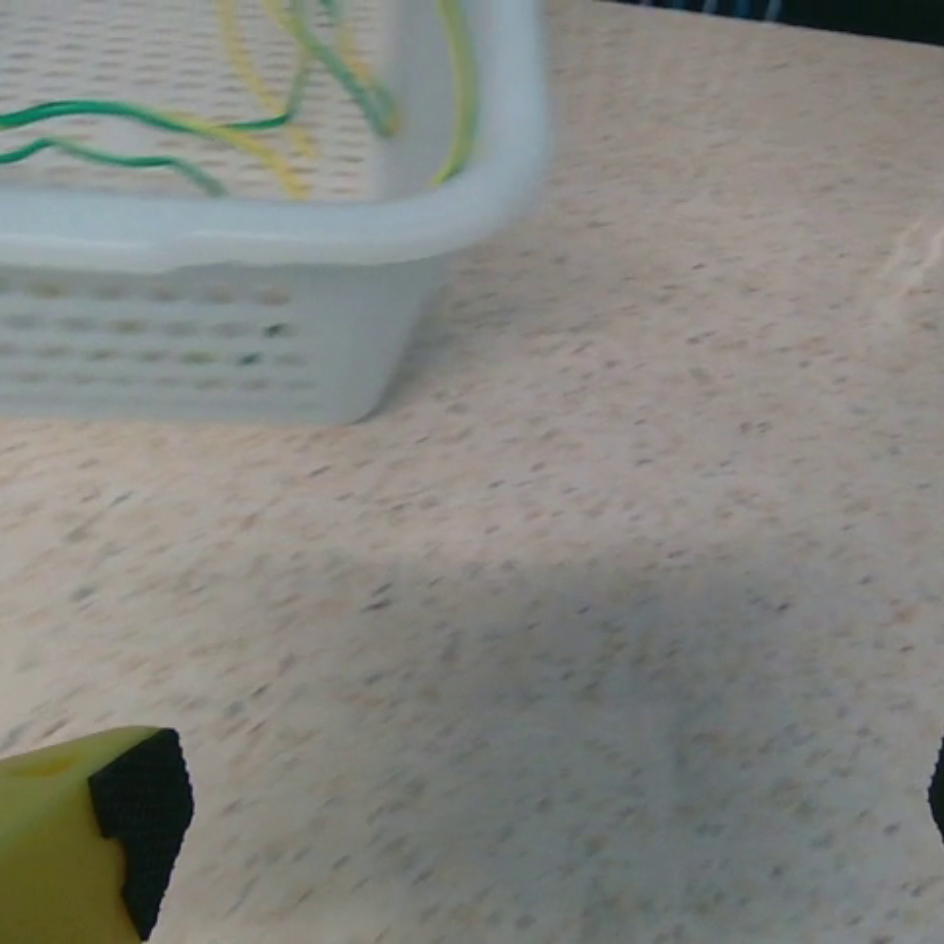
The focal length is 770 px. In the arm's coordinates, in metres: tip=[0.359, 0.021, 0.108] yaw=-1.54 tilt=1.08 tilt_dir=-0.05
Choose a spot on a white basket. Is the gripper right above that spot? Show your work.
White basket: pixel (79, 295)
Spot straight below the gripper: (494, 882)
Offset right in the picture ≈ -0.096 m
Offset up in the picture ≈ 0.098 m
Picture right, in the arm's axes = (cos(yaw), sin(yaw)) = (cos(-1.54), sin(-1.54)) = (0.031, -1.000)
Picture up, in the arm's axes = (-sin(yaw), cos(yaw)) = (1.000, 0.031)
Move = offset right × picture right + offset up × picture up = -0.096 × (0.031, -1.000) + 0.098 × (1.000, 0.031) = (0.095, 0.099) m
New position = tip + move = (0.359, 0.021) + (0.095, 0.099) = (0.454, 0.120) m
Length of the move = √(0.095² + 0.099²) = 0.137 m
Lined up (within 0.02 m)? 0.137 ≥ 0.02, so no
